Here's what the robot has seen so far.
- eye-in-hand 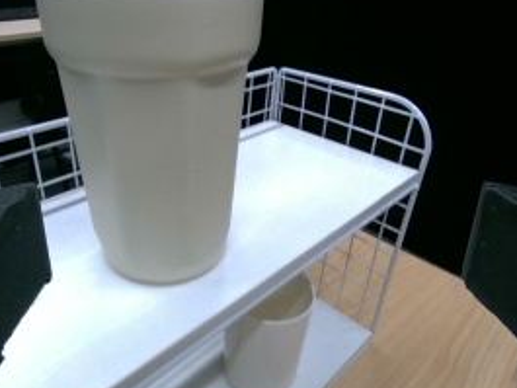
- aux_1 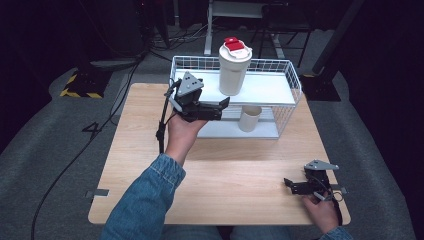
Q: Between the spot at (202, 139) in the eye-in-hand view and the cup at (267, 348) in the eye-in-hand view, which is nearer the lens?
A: The spot at (202, 139) in the eye-in-hand view
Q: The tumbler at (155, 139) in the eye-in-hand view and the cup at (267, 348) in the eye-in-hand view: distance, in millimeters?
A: 209 millimeters
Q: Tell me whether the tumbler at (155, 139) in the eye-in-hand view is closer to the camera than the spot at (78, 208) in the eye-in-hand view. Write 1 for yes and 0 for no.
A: 1
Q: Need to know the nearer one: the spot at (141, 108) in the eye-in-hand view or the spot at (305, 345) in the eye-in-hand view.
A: The spot at (141, 108) in the eye-in-hand view
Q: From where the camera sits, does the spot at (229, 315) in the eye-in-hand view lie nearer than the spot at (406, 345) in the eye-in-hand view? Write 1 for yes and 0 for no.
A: 1
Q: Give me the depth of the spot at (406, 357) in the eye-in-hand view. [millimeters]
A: 433 millimeters
